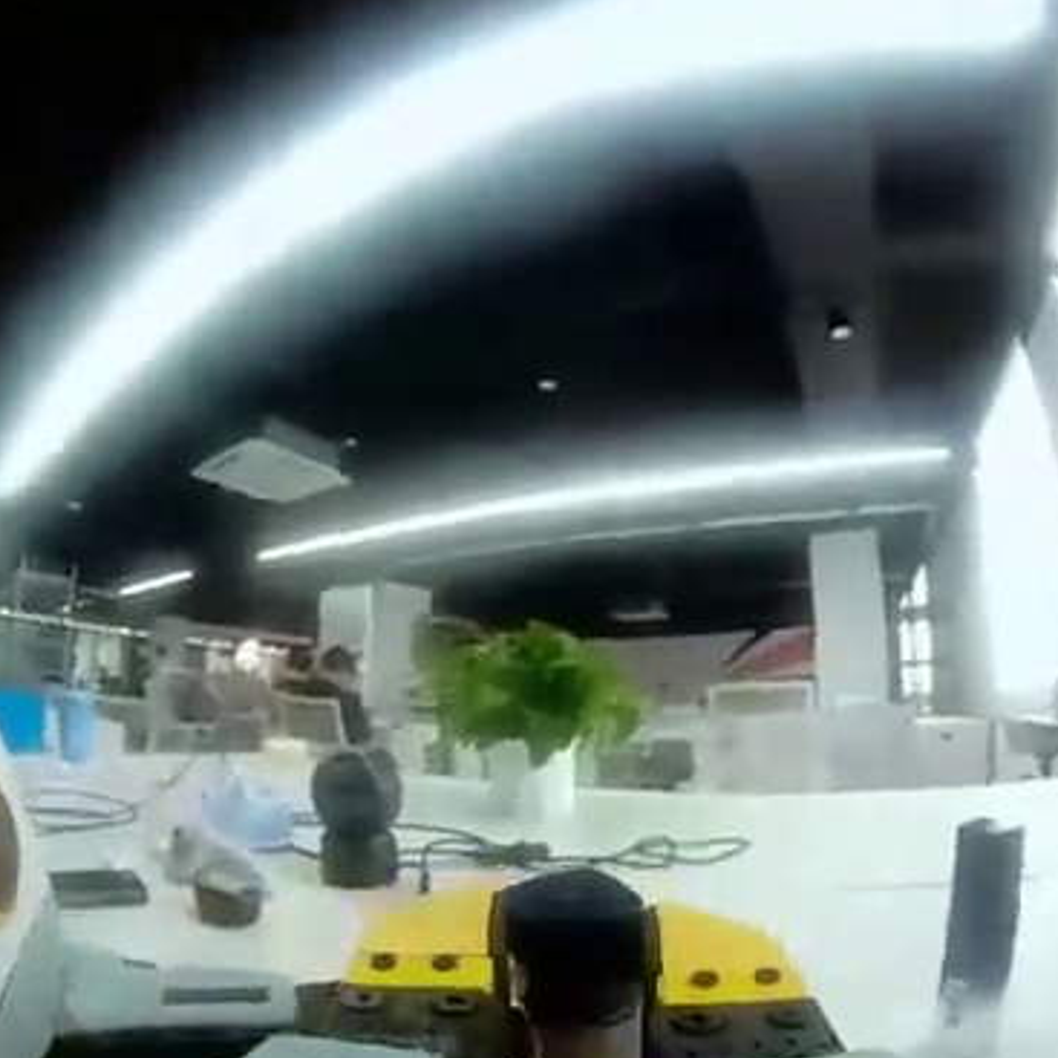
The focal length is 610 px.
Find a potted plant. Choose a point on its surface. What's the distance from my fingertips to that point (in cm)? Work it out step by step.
Where the fingertips would meet: at (649, 859), depth ≈ 12.8 cm
Potted plant: at (529, 693), depth ≈ 88.1 cm
Ahead = object depth - fingertip depth = 88.1 - 12.8 = 75.3 cm
Right of the fingertips ≈ -11.3 cm
Down from the fingertips ≈ 6.6 cm
Distance = √(ahead² + right² + down²) = √(75.3² + (-11.3)² + 6.6²) = 76.4 cm
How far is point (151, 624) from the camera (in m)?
4.046
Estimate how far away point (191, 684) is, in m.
3.899
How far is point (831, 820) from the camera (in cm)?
78.0
